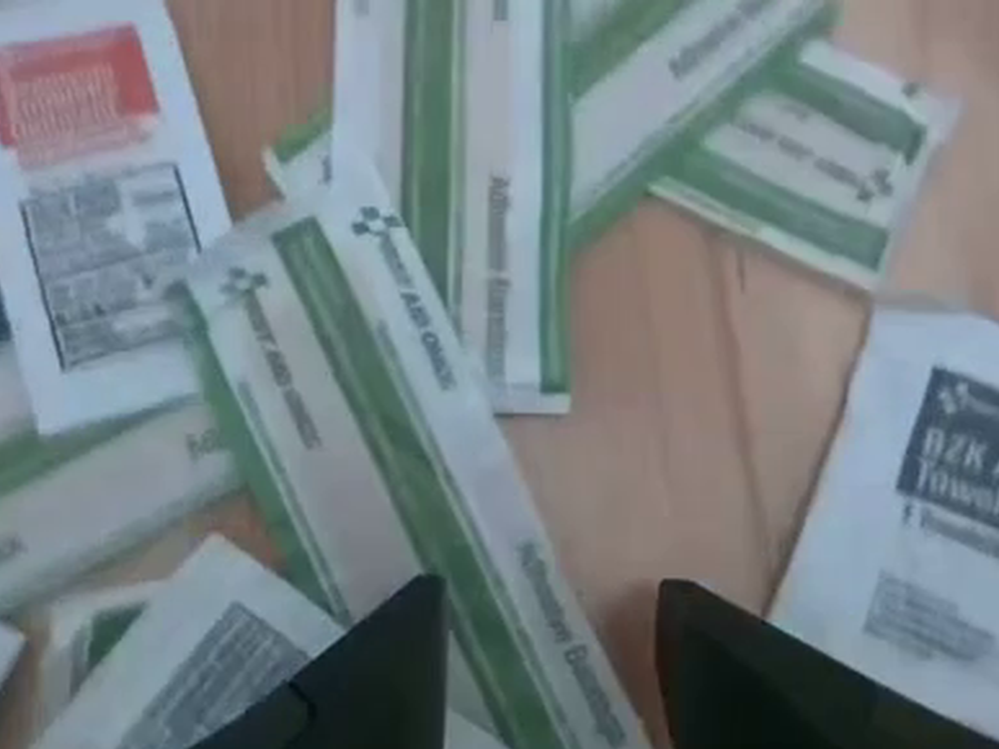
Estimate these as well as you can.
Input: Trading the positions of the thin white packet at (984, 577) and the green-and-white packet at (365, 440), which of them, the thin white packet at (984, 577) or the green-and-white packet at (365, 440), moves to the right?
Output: The green-and-white packet
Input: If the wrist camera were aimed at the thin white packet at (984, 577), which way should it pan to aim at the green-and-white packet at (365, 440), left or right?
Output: Left
